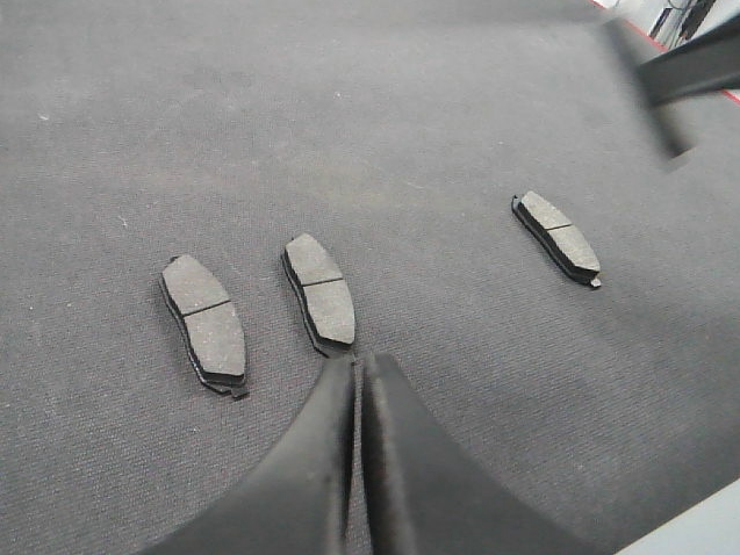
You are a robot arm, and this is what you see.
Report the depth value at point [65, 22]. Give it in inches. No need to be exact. About 23 in from the camera.
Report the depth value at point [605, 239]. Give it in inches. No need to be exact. About 21 in from the camera.
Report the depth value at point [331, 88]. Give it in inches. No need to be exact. About 24 in from the camera.
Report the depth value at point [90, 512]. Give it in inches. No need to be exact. About 11 in from the camera.
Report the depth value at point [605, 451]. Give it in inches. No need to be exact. About 15 in from the camera.
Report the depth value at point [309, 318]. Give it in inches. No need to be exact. About 15 in from the camera.
